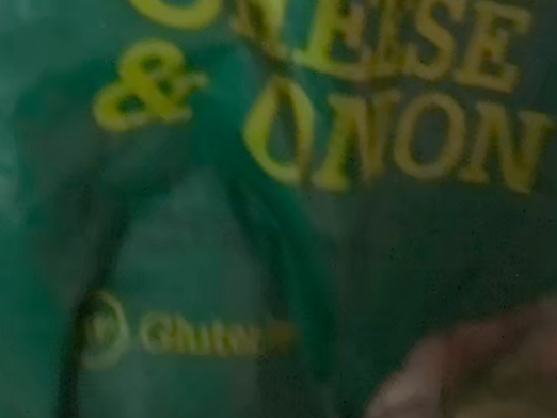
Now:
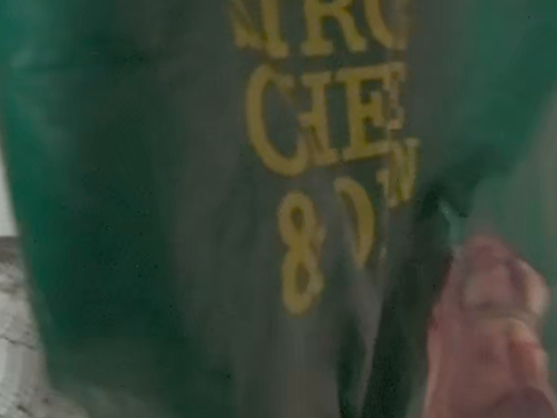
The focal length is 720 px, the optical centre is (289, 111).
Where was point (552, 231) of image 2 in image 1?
out of view
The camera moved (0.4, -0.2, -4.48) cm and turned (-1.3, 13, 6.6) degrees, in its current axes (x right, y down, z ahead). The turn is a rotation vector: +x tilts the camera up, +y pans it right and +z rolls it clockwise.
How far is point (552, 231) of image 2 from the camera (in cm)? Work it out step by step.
Match in image 1: out of view, so can't triangulate
Depth ≈ 19.6 cm
